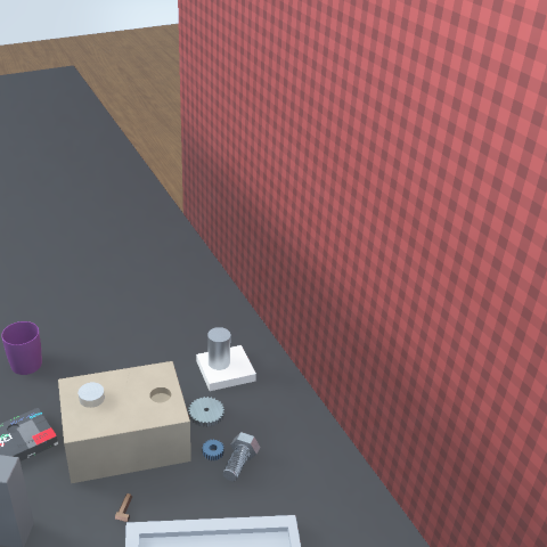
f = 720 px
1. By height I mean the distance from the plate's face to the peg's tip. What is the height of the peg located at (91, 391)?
0.5 in
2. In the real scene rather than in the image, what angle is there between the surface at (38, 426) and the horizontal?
0°
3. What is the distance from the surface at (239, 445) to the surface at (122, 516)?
6.7 in
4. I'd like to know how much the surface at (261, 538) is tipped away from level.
2°
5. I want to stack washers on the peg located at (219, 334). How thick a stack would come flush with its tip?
2.1 in
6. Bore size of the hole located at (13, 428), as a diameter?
0.6 in
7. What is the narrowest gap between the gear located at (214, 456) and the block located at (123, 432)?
0.7 in
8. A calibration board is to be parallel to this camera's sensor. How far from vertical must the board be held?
35°
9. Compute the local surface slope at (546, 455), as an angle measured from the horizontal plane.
90°
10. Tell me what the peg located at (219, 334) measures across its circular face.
1.3 in
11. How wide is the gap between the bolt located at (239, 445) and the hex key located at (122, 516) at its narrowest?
4.4 in
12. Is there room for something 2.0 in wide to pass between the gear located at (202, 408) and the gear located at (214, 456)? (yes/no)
no
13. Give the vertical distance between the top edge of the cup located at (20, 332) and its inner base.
2.2 in
